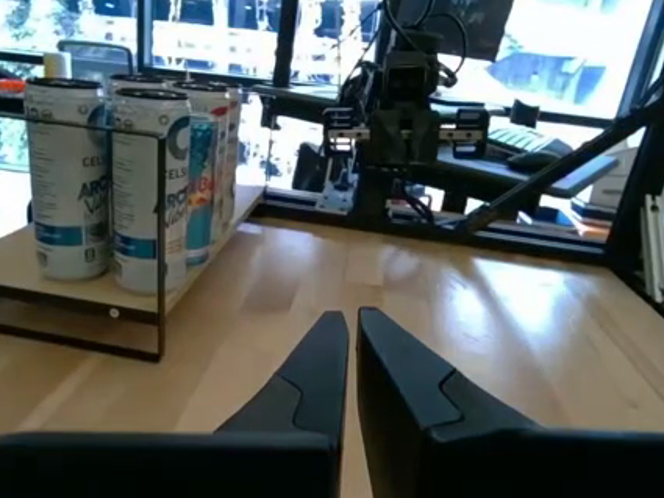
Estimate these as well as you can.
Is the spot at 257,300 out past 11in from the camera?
Yes
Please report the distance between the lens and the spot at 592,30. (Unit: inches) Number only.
124.8
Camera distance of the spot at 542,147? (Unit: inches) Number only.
41.8
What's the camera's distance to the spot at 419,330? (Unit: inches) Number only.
19.6
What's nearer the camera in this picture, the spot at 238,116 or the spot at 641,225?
spot at 238,116
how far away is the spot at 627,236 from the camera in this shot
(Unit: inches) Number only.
28.8
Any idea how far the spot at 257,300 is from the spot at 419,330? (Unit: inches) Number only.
6.4
